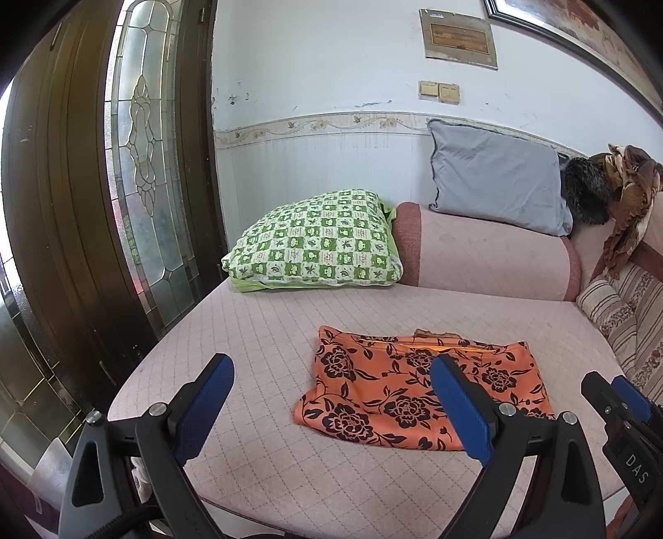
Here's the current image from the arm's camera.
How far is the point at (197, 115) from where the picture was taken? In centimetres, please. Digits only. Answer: 85.3
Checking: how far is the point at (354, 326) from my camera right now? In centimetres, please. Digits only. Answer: 60.0
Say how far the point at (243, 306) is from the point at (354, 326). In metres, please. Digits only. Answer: 0.311
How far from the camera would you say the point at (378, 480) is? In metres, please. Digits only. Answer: 0.272
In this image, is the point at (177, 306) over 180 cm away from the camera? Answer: No
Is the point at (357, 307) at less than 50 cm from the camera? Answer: No
